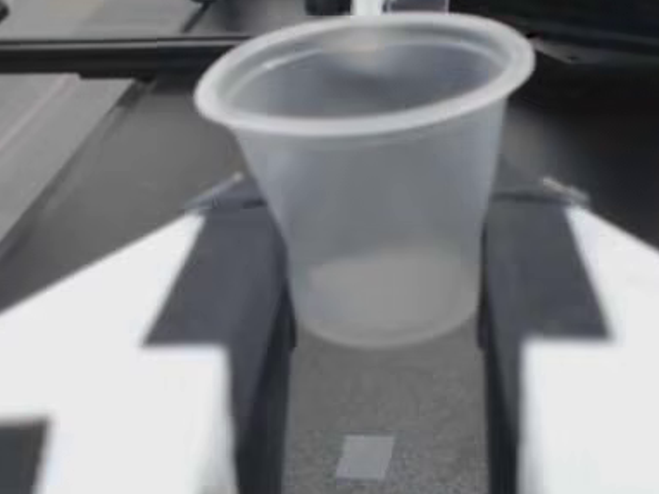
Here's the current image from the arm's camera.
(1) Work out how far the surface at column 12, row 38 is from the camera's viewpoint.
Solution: 77.9 cm
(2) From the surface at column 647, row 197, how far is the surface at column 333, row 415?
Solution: 21.0 cm
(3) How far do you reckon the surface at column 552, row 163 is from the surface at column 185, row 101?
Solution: 24.2 cm
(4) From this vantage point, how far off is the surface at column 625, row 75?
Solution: 62.2 cm
